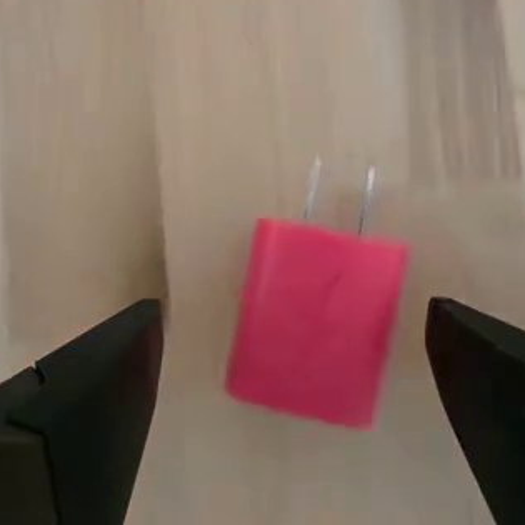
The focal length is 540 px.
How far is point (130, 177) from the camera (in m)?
0.145
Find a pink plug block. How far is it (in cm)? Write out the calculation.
Pixel: (314, 320)
Edges: (297, 415), (334, 230)
Size in pixels = √((334 - 297)² + (415 - 230)²) = 189 px
Actual size ≈ 3.7 cm
Depth = focal length · actual size / size in pixels = 540 · 3.7 / 189 = 10.6 cm
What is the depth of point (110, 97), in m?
0.147
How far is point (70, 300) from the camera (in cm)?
14.7
